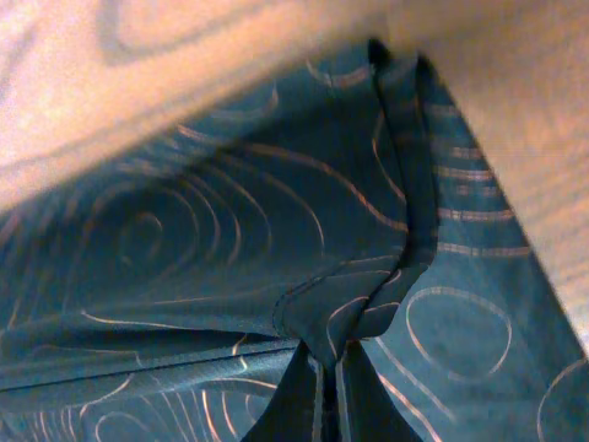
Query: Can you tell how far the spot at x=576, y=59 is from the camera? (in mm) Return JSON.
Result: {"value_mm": 121}
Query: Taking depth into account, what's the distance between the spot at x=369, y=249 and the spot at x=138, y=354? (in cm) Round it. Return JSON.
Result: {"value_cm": 16}
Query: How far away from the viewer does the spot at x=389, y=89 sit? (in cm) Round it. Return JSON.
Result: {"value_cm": 14}
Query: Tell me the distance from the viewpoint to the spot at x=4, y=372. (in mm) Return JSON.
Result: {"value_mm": 299}
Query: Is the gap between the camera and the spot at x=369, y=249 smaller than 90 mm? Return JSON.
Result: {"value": false}
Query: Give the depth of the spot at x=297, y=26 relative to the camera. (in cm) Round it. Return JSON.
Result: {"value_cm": 16}
